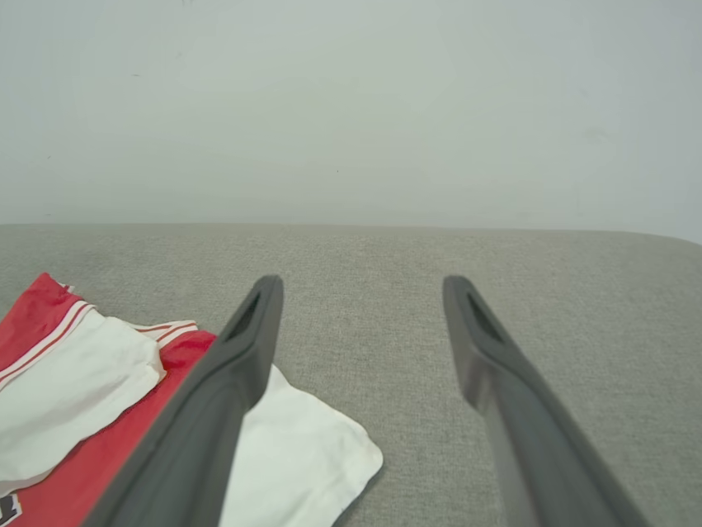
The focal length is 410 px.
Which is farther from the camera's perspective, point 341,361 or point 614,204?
point 614,204

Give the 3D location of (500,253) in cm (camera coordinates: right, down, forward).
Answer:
(15.5, -1.1, 41.6)

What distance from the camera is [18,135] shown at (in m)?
0.655

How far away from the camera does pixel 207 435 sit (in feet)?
0.218

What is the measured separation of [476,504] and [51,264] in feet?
1.543

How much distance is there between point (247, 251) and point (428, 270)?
0.635 ft

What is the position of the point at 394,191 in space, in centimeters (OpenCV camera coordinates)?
(6.7, -11.2, 62.2)

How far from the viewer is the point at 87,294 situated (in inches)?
15.05

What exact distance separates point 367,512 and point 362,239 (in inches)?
11.46

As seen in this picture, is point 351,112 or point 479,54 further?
point 351,112

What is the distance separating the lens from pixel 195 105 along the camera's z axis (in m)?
0.592

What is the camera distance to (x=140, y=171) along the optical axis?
66.0cm

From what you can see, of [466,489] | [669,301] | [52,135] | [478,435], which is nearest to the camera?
[466,489]

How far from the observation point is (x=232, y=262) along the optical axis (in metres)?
0.420

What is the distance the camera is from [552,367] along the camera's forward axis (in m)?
0.285

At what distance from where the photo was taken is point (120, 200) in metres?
0.695

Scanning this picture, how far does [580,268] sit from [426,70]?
1.053 feet

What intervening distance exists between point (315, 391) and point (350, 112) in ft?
1.376

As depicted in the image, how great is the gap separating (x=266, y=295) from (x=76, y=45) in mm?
681

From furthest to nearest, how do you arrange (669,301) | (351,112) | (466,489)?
(351,112)
(669,301)
(466,489)

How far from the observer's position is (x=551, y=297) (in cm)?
35.0

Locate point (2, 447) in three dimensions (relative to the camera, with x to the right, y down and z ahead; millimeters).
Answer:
(-218, 115, 246)

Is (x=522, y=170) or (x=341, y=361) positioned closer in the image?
(x=341, y=361)
